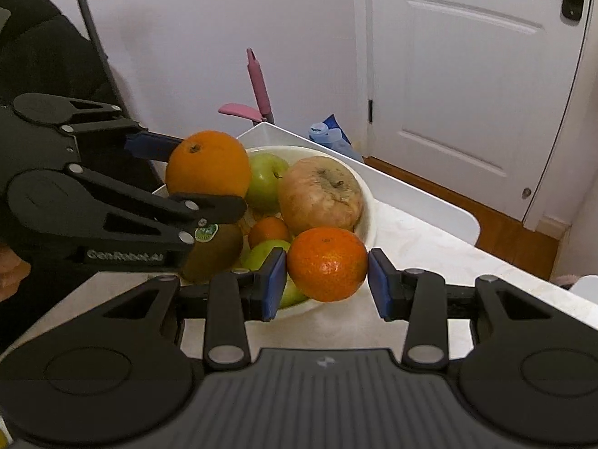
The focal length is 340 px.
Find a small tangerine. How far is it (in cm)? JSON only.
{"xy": [327, 263], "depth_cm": 12.8}
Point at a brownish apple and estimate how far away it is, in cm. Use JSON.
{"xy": [320, 194], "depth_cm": 26.1}
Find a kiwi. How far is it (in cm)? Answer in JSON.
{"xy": [215, 249], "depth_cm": 26.2}
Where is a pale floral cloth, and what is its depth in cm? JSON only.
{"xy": [434, 251], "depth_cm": 29.0}
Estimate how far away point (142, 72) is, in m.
0.680
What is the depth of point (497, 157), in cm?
115.4
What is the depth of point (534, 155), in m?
1.038
